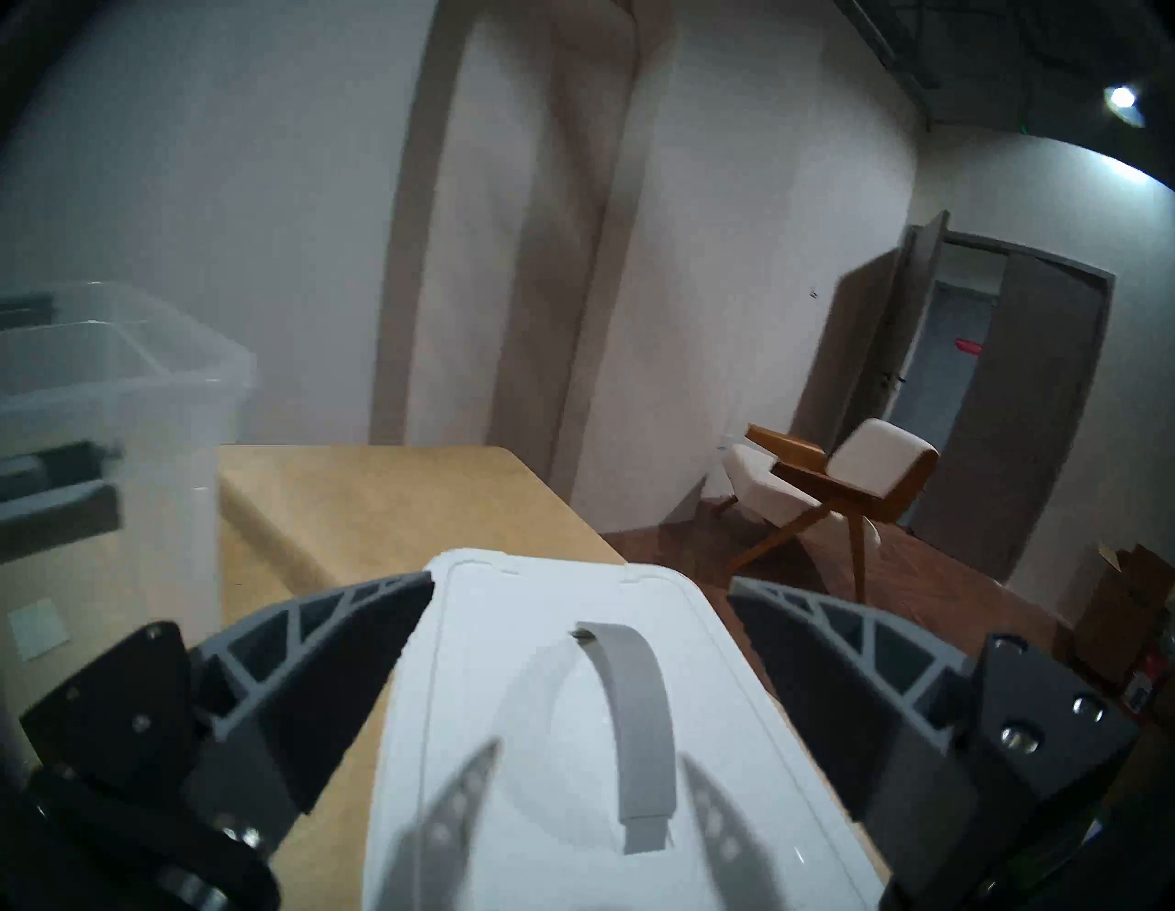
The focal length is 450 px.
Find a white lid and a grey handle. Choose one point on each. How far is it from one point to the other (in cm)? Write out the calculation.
White lid: at (559, 750), depth ≈ 19.7 cm
Grey handle: at (636, 718), depth ≈ 18.1 cm
Offset across the image ≈ 4.3 cm
Depth offset = 19.7 - 18.1 = 1.6 cm
Distance = √(offset across the image² + depth offset²) = √(4.3² + 1.6²) = 4.6 cm
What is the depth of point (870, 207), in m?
2.610
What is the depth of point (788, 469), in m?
1.738
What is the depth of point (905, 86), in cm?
238.4
